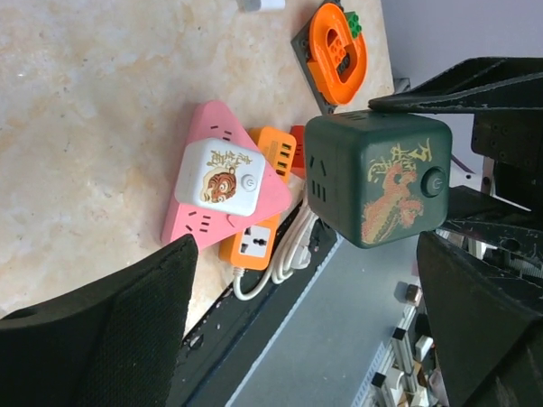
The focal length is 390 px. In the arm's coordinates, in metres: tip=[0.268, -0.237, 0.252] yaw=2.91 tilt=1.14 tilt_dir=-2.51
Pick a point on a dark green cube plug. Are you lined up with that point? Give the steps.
Dark green cube plug: pixel (378, 154)
Where the gripper would land if lowered straight down: (46, 194)
Offset right in the picture ~ 0.038 m
Offset up in the picture ~ 0.032 m
Picture right, in the arm's axes = (cos(yaw), sin(yaw)) = (cos(2.91), sin(2.91)) = (-0.973, 0.230)
Picture up, in the arm's axes = (-sin(yaw), cos(yaw)) = (-0.230, -0.973)
Move = offset right * picture right + offset up * picture up = 0.038 * (-0.973, 0.230) + 0.032 * (-0.230, -0.973) = (-0.044, -0.022) m
Goal = tip + move = (0.268, -0.237) + (-0.044, -0.022) = (0.224, -0.259) m
Distance to move = sqrt((-0.044)**2 + (-0.022)**2) = 0.049 m
Lined up (within 0.02 m)? 0.049 >= 0.02, so no
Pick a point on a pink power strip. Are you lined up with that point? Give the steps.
Pink power strip: pixel (211, 226)
Where the gripper would land if lowered straight down: (46, 194)
Offset right in the picture ~ 0.126 m
Offset up in the picture ~ -0.040 m
Picture right, in the arm's axes = (cos(yaw), sin(yaw)) = (cos(2.91), sin(2.91)) = (-0.973, 0.230)
Picture up, in the arm's axes = (-sin(yaw), cos(yaw)) = (-0.230, -0.973)
Move = offset right * picture right + offset up * picture up = 0.126 * (-0.973, 0.230) + (-0.040) * (-0.230, -0.973) = (-0.113, 0.068) m
Goal = tip + move = (0.268, -0.237) + (-0.113, 0.068) = (0.155, -0.169) m
Distance to move = sqrt((-0.113)**2 + 0.068**2) = 0.132 m
Lined up (within 0.02 m)? 0.132 >= 0.02, so no
